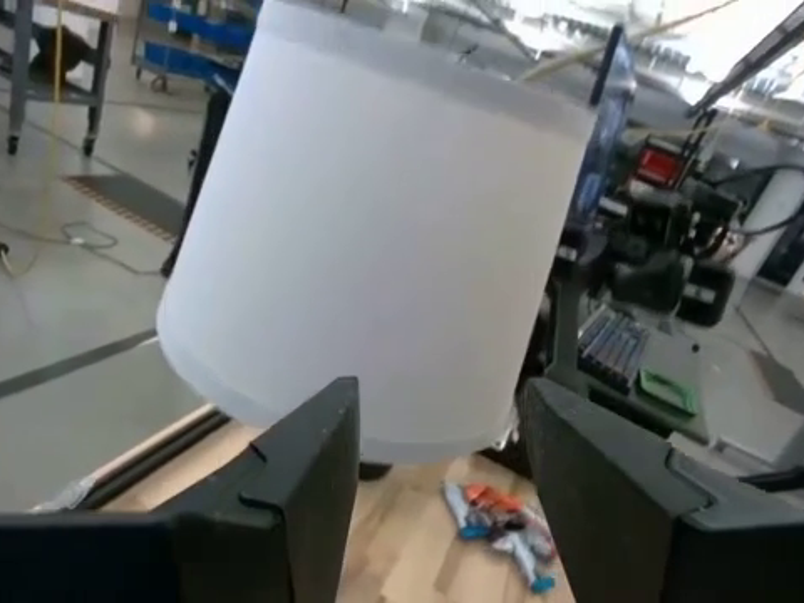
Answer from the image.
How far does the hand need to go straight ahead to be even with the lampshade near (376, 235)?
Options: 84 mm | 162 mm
162 mm

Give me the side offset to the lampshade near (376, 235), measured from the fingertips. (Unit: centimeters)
2.0 cm to the left.

